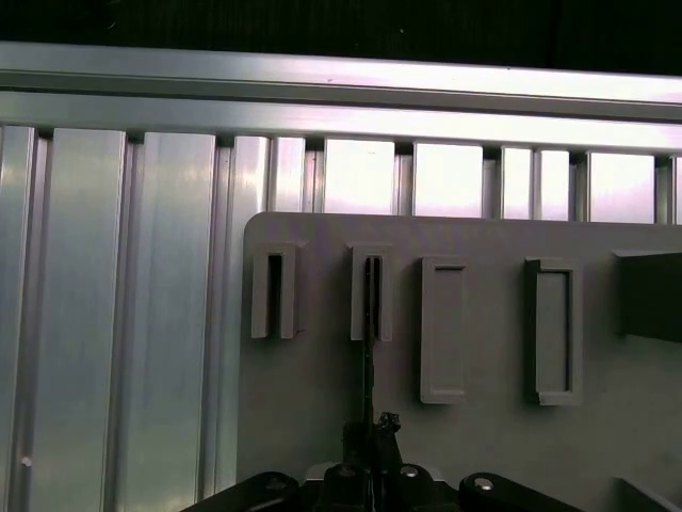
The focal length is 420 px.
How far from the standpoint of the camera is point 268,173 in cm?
18.4

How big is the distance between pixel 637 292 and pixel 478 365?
0.070 meters

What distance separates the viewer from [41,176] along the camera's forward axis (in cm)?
18.1

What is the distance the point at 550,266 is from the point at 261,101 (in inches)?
5.50

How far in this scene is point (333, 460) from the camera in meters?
0.174

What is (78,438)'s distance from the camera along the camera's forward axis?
0.584 ft

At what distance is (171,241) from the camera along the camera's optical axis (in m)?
0.181

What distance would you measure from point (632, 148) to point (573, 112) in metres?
0.031

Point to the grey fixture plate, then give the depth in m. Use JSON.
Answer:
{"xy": [319, 406], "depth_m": 0.175}

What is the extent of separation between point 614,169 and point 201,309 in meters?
0.193

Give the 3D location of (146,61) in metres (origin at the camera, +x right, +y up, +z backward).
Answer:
(-0.084, 0.087, -0.182)

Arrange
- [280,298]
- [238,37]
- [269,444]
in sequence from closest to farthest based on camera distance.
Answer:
[280,298] < [269,444] < [238,37]

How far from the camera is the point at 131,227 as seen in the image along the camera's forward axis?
7.13 inches

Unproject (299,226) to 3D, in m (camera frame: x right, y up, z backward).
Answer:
(-0.017, 0.015, -0.177)

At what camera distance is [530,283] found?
175mm

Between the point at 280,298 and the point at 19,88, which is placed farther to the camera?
the point at 19,88

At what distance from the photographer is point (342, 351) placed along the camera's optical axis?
6.93 inches
